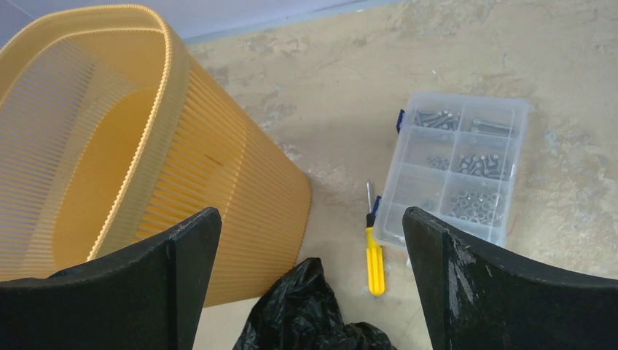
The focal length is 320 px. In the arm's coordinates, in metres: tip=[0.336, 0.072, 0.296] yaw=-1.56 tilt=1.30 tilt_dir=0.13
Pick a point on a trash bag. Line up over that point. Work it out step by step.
Trash bag: pixel (294, 321)
Where the gripper would land: (401, 296)
Offset right in the image ≈ -0.110 m
Offset up in the image ≈ -0.028 m
Image right, in the arm's axes = (cos(yaw), sin(yaw)) = (cos(-1.56), sin(-1.56)) = (0.011, -1.000)
Image up, in the arm's axes = (-sin(yaw), cos(yaw)) = (1.000, 0.011)
Move = offset right * image right + offset up * image up = -0.110 * (0.011, -1.000) + (-0.028) * (1.000, 0.011) = (-0.029, 0.110) m
Target = tip + move = (0.336, 0.072) + (-0.029, 0.110) = (0.307, 0.182) m
Length of the move = sqrt((-0.029)^2 + 0.110^2) = 0.114 m
Lined up before the move (within 0.02 m)? 0.114 >= 0.02, so no
